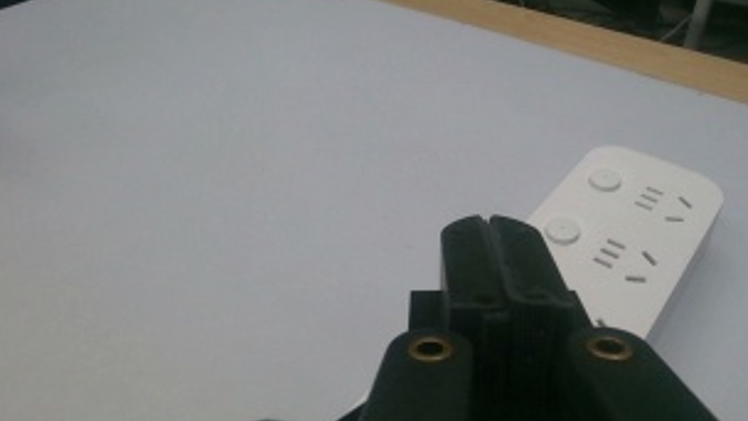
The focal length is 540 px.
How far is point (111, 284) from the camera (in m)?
0.26
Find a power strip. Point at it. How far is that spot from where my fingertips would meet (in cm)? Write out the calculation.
Where the fingertips would meet: at (469, 257), depth ≈ 11.2 cm
Power strip: at (626, 217), depth ≈ 24.3 cm
Forward = object depth − fingertip depth = 24.3 − 11.2 = 13.1 cm
Right of the fingertips ≈ 8.1 cm
Down from the fingertips ≈ -1.0 cm
Distance = √(forward² + right² + down²) = √(13.1² + 8.1² + (-1.0)²) = 15.4 cm
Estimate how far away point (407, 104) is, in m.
0.38
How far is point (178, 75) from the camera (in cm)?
41.8
